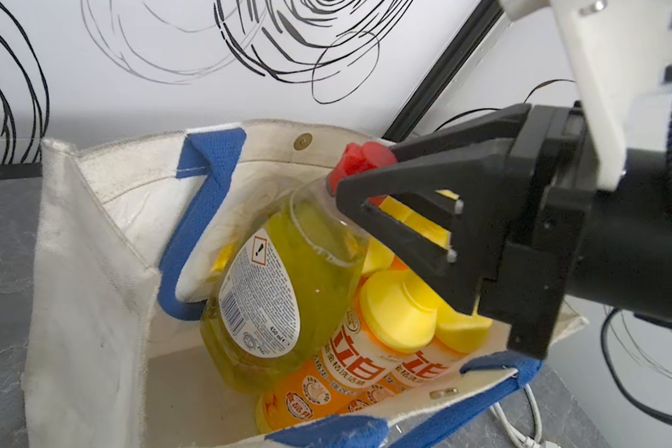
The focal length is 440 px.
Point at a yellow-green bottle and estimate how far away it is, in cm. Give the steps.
Location: (285, 289)
Endpoints: (258, 227), (351, 301)
Size in pixels = sqrt((351 - 258)^2 + (301 - 227)^2) = 119 px
Real size ≈ 7.6 cm
Distance from the camera = focal length * real size / size in pixels = 440 * 7.6 / 119 = 28.1 cm
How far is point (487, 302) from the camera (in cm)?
16.8
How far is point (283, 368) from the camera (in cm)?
32.0
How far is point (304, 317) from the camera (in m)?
0.286
